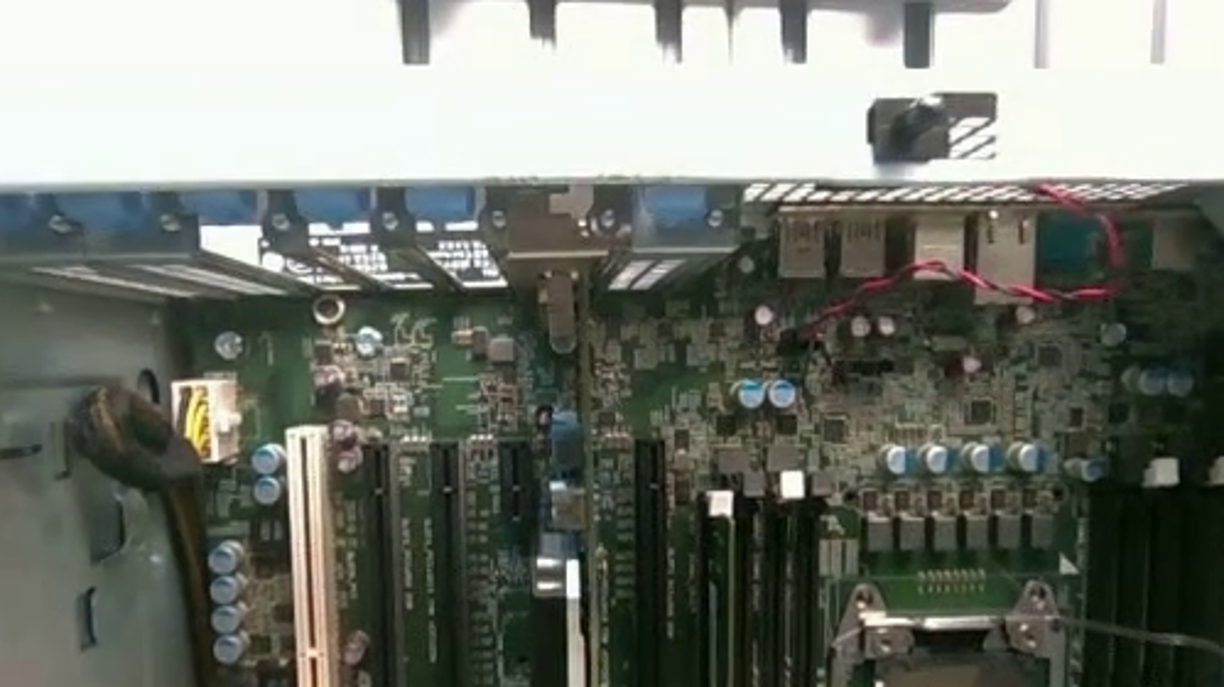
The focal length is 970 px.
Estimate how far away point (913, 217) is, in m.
0.264
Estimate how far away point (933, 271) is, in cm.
26.5
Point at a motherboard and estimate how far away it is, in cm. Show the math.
Location: (746, 521)
Endpoints: (212, 547), (1087, 533)
Size in pixels = √((1087 − 212)² + (547 − 533)²) = 875 px
Physical size ≈ 27.2 cm
Distance = focal length × physical size ÷ size in pixels = 970 × 27.2 ÷ 875 = 30.2 cm
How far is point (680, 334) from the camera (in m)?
0.294
